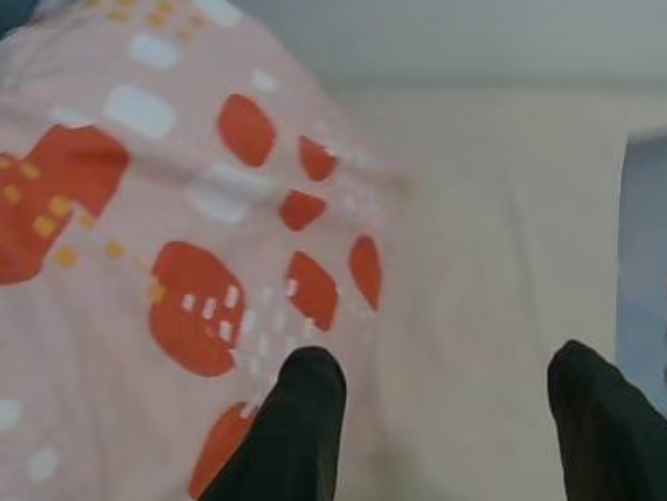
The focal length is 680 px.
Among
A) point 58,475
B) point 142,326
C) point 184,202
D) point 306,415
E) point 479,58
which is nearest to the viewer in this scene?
point 306,415

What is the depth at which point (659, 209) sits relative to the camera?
0.19 metres

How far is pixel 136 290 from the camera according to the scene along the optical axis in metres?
0.34

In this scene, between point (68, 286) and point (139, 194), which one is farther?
point (139, 194)

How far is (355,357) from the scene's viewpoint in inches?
19.05

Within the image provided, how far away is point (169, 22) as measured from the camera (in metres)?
0.50

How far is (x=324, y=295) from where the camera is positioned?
468 mm

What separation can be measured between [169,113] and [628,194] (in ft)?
1.03

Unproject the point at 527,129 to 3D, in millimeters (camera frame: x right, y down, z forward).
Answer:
(229, -142, 775)

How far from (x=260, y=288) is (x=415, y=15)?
54.7 cm

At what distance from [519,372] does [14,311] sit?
0.38 m

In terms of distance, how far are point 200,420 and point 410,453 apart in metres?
0.21

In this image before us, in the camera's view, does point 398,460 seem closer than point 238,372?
No

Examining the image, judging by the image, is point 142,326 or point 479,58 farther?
point 479,58

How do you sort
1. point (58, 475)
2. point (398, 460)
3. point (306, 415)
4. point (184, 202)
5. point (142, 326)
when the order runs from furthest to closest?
point (398, 460) > point (184, 202) > point (142, 326) > point (58, 475) > point (306, 415)

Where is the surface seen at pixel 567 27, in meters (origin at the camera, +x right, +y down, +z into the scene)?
(0.291, -0.277, 0.813)

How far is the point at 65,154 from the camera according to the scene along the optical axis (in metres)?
0.36

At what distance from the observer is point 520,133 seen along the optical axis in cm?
77.1

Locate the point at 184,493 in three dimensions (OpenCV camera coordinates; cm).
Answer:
(-7.0, 11.5, 31.8)

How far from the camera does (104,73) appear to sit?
427 millimetres

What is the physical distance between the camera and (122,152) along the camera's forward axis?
0.38 m

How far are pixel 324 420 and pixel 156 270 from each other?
0.28 m

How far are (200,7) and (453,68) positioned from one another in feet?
1.38
